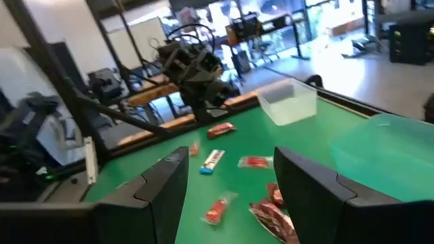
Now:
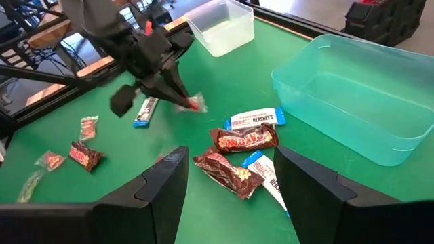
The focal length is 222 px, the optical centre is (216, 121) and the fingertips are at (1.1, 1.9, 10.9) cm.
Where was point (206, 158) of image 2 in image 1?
[260, 205]
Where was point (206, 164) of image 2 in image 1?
[260, 210]
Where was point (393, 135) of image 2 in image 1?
out of view
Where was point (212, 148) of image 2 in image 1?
[267, 199]
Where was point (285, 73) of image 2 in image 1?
[343, 143]
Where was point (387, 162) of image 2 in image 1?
out of view
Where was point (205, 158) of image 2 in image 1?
[259, 205]
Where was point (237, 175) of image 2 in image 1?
[289, 223]
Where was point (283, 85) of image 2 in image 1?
[340, 152]
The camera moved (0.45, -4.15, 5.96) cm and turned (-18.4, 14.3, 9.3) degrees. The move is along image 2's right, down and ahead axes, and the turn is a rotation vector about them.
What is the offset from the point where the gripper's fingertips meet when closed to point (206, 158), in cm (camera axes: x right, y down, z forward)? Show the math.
In image 1: (260, 205)
Lens distortion: small
With the camera's turn undone = (260, 205) rotated by (18.4, -14.3, -9.3) degrees = (209, 126)
Parallax in y = 126 - 158 = -32 px
Pixels from centre = 126 - 121 = 5 px
Depth = (focal length × move down - pixels from centre × move ahead) / parallax = (222 × (-4.15) - 5 × 5.96) / (-32) = (-921.3 - 29.8) / (-32) = -951.1 / (-32) = 29.7 cm
Right of the camera = (x - centre x) × depth / focal length = (206 - 216) × 29.7 / 222 = -1.3 cm
Down from the camera = (y - centre y) × depth / focal length = (158 - 121) × 29.7 / 222 = 4.9 cm
From the fingertips = (right, down, depth) - fingertips = (-1.3, 4.9, 29.7) - (1.1, 1.9, 10.9) = (-2.4, 3.0, 18.8) cm
Between the fingers? no
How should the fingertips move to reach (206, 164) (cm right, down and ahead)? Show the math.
In image 1: (260, 210)
Lens distortion: small
With the camera's turn undone = (260, 210) rotated by (18.4, -14.3, -9.3) degrees = (210, 130)
Parallax in y = 130 - 164 = -34 px
Pixels from centre = 130 - 121 = 9 px
Depth = (focal length × move down - pixels from centre × move ahead) / parallax = (222 × (-4.15) - 9 × 5.96) / (-34) = (-921.3 - 53.64) / (-34) = -974.94 / (-34) = 28.7 cm
Right of the camera = (x - centre x) × depth / focal length = (206 - 216) × 28.7 / 222 = -1.3 cm
Down from the camera = (y - centre y) × depth / focal length = (164 - 121) × 28.7 / 222 = 5.6 cm
From the fingertips = (right, down, depth) - fingertips = (-1.3, 5.6, 28.7) - (1.1, 1.9, 10.9) = (-2.4, 3.7, 17.8) cm
Between the fingers? no
